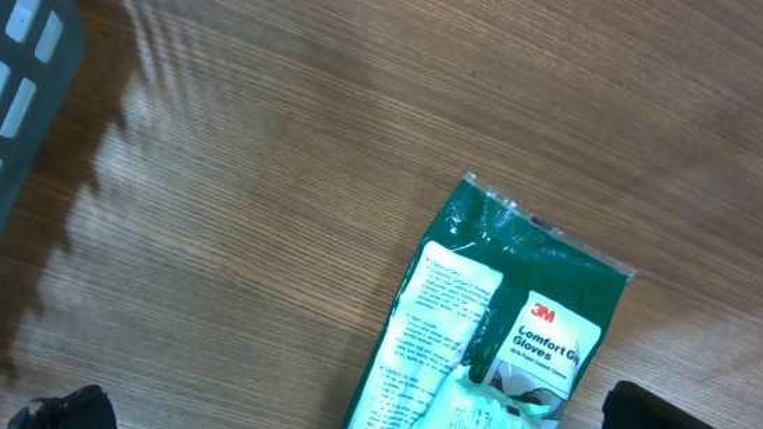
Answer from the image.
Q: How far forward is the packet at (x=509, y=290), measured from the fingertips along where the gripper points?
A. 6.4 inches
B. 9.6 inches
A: A. 6.4 inches
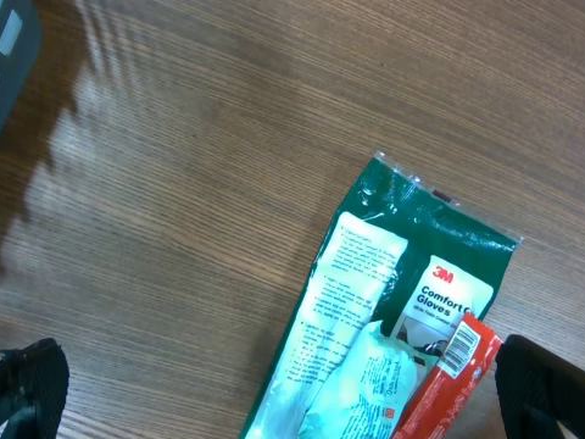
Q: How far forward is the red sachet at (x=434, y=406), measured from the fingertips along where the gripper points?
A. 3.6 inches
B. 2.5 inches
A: A. 3.6 inches
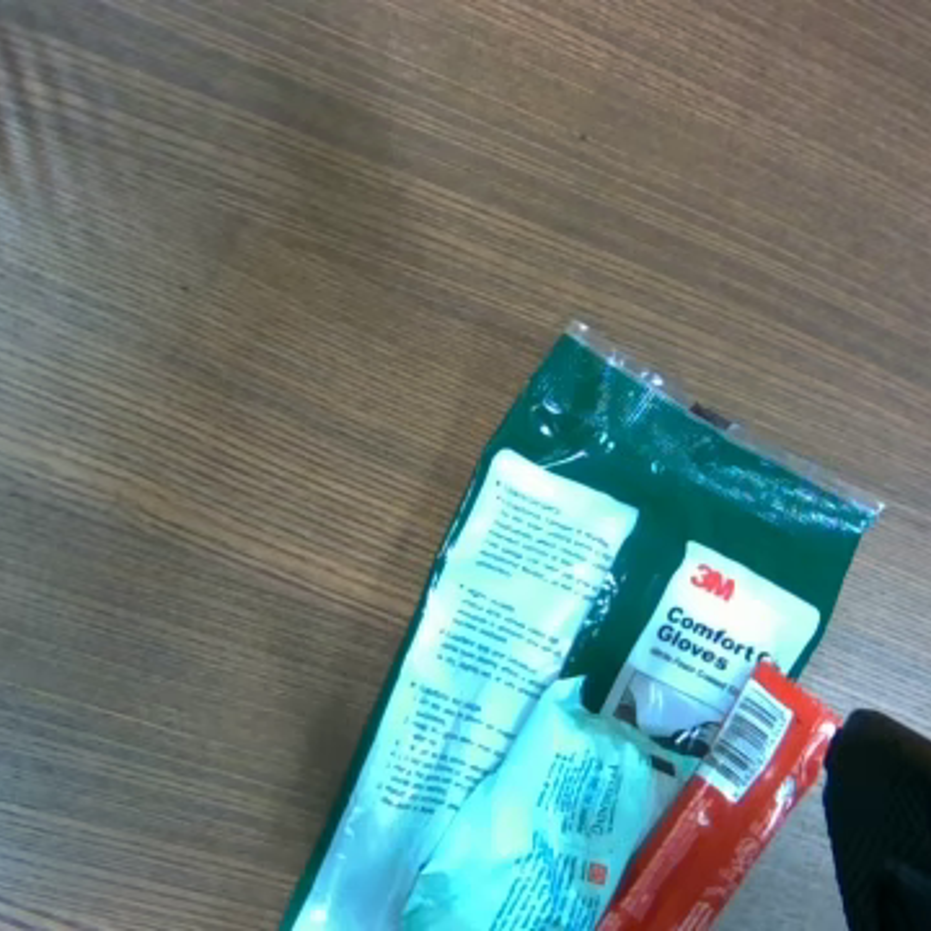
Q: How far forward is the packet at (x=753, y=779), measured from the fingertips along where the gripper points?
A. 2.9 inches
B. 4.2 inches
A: B. 4.2 inches
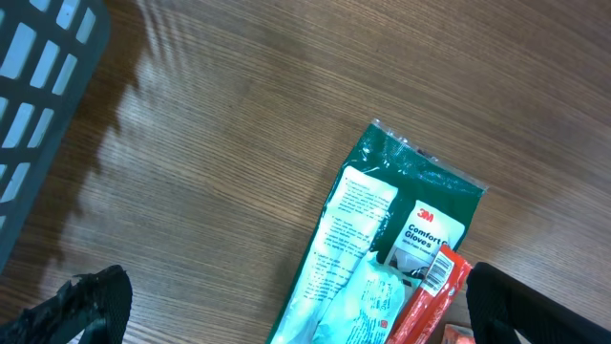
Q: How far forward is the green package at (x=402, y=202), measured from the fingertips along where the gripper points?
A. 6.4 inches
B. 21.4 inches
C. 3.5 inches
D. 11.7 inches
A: A. 6.4 inches
